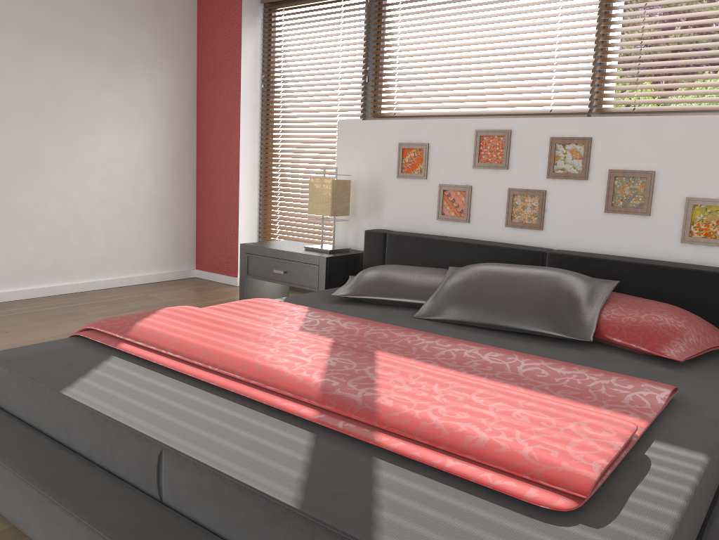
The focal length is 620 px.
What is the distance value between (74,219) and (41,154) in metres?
0.47

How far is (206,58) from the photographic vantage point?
4.68m

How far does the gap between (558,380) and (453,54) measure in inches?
98.5

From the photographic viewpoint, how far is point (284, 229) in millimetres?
4594

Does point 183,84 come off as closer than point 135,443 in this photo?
No

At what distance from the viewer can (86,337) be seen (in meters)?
2.02

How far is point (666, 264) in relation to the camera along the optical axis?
263cm

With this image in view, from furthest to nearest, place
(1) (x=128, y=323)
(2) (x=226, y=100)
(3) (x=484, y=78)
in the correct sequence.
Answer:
(2) (x=226, y=100) > (3) (x=484, y=78) > (1) (x=128, y=323)

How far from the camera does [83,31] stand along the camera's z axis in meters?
4.03

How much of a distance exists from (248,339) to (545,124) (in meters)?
1.92

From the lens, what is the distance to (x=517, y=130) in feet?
10.3

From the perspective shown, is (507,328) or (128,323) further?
(507,328)

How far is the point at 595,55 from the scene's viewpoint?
10.5 ft

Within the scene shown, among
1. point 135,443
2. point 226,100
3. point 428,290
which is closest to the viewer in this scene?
point 135,443

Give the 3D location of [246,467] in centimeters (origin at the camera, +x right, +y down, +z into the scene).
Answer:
(-22, 39, 123)

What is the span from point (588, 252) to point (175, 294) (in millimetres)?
2721

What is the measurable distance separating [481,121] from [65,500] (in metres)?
2.65

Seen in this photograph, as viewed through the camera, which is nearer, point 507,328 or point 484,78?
point 507,328

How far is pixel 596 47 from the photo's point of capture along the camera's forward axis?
3.19m

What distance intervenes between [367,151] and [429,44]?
2.50 feet

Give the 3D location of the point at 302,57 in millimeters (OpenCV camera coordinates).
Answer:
(-406, -1507, 4417)

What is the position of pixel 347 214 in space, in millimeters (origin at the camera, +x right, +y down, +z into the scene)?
(-69, -327, 3692)

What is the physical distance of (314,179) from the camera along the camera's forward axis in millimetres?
3613
